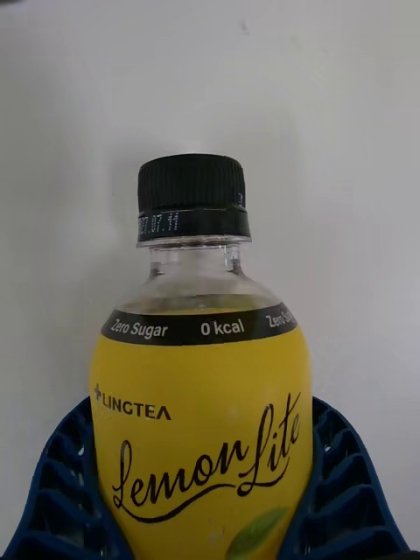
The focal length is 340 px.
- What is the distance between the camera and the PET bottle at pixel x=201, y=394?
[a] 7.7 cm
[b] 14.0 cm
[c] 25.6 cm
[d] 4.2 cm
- a
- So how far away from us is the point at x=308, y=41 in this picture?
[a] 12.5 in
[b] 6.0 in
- b
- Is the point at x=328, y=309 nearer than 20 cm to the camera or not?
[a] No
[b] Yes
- b
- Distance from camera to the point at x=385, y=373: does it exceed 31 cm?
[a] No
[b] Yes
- a
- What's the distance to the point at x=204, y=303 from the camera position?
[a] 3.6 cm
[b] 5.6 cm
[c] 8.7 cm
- c
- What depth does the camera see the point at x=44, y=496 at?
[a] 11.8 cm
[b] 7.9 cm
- b
